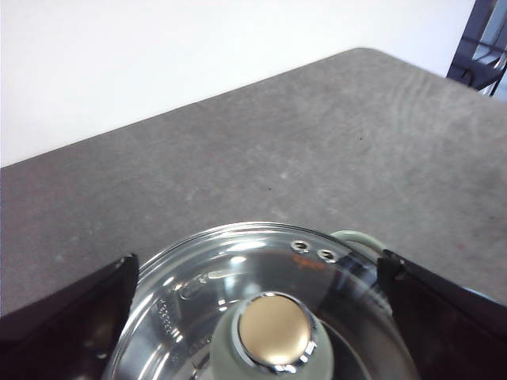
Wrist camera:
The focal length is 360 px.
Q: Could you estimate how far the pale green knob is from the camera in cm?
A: about 19.8 cm
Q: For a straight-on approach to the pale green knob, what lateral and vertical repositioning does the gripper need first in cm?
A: right by 0.8 cm / down by 7.1 cm
